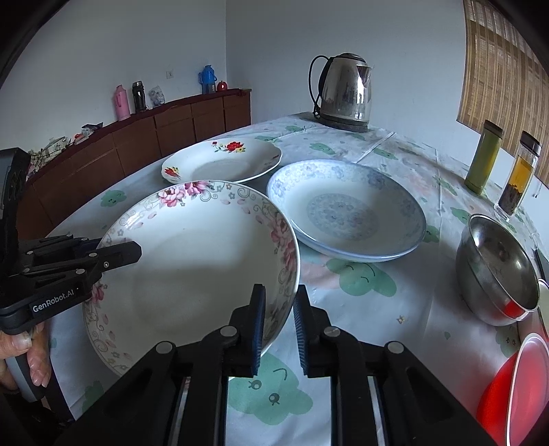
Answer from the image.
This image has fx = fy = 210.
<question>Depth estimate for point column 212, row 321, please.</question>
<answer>Estimated at 13.2 cm.</answer>
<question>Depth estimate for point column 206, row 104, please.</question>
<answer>Estimated at 169.7 cm.</answer>
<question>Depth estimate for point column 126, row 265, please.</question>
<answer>Estimated at 15.1 cm.</answer>
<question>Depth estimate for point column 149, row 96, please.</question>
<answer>Estimated at 149.8 cm.</answer>
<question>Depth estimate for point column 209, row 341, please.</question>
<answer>Estimated at 6.9 cm.</answer>
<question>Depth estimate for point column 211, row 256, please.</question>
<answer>Estimated at 16.7 cm.</answer>
